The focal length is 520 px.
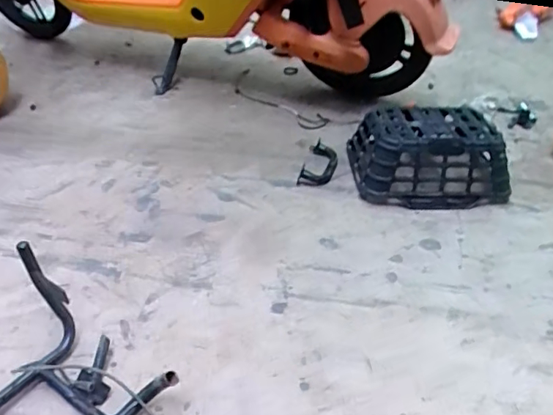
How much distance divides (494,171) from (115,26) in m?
1.003

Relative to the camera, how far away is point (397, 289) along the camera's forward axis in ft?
2.990

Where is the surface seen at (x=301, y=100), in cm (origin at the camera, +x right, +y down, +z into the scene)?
(6.7, -29.1, 141.7)

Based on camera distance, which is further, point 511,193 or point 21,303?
point 511,193

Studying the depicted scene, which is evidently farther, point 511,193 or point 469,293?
point 511,193

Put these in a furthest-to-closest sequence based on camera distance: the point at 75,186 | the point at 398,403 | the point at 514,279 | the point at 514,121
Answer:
the point at 514,121
the point at 75,186
the point at 514,279
the point at 398,403

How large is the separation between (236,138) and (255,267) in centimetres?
39.4

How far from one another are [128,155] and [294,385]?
24.89 inches

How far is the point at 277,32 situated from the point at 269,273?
78.4 cm

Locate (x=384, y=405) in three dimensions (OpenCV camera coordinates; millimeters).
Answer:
(153, 281, 739)

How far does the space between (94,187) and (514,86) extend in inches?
47.47

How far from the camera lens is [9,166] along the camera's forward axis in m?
1.076

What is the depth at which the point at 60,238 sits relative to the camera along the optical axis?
0.983 m

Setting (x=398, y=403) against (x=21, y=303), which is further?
(x=21, y=303)

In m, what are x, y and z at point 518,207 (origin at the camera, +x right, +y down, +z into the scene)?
(0.498, -0.001, 1.092)

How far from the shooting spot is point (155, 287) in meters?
0.892

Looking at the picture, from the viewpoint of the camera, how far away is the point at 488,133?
1.085 m

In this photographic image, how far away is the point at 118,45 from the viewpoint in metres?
1.486

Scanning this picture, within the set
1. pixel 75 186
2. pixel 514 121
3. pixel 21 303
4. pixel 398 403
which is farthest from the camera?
pixel 514 121

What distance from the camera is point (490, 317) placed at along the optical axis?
0.857 metres

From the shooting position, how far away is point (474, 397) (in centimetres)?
75.1

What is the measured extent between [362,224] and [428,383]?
342 millimetres

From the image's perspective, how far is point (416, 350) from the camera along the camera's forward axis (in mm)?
811
